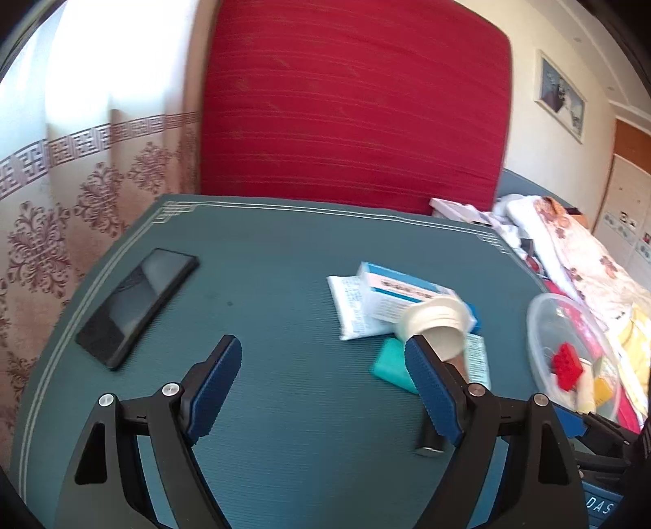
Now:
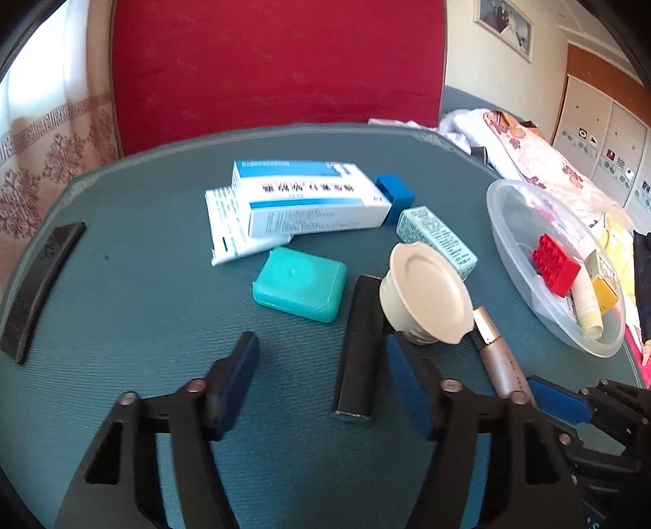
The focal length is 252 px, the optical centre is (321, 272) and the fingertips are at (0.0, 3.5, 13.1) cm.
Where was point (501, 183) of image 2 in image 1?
[543, 296]
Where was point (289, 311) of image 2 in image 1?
[394, 383]
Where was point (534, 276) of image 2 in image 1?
[549, 375]
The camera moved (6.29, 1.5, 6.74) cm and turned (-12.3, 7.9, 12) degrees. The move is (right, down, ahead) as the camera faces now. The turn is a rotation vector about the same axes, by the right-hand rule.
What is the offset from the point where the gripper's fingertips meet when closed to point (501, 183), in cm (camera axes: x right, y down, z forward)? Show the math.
Same point in image 1: (543, 296)
Lens distortion: too large to triangulate
Estimated depth: about 21.1 cm
Right of the camera: about 19.9 cm
Down from the camera: about -9.9 cm
From the fingertips = (right, down, depth) - fingertips = (19.9, -9.9, 21.1) - (0.0, 3.5, 13.1) = (19.9, -13.4, 8.0) cm
Between the fingers? no
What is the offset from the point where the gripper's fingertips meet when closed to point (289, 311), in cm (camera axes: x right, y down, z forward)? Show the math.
Same point in image 1: (394, 383)
Lens distortion: too large to triangulate
Estimated depth: about 13.5 cm
Right of the camera = (x - centre x) * depth / focal length = (289 - 321) * 13.5 / 252 = -1.7 cm
Down from the camera = (y - centre y) * depth / focal length = (311 - 272) * 13.5 / 252 = 2.1 cm
From the fingertips = (right, down, depth) - fingertips = (-1.7, 2.1, 13.5) - (0.0, 3.5, 13.1) = (-1.7, -1.4, 0.4) cm
Between the fingers? maybe
